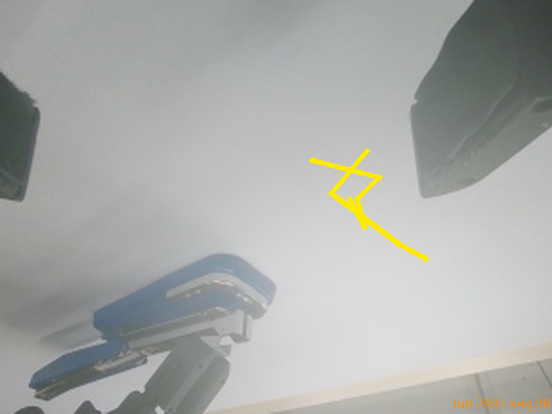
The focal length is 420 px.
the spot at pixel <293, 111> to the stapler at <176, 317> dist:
0.156 meters
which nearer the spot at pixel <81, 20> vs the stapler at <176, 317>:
the spot at pixel <81, 20>
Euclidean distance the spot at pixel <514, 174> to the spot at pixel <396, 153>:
0.060 meters
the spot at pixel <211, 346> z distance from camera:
0.244 meters
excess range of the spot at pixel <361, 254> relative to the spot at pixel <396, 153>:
0.057 meters
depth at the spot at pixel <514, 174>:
0.197 meters
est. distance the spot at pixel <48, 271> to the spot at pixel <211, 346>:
0.116 meters
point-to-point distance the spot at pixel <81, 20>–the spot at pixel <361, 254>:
0.182 meters
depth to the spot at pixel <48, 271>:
0.261 meters
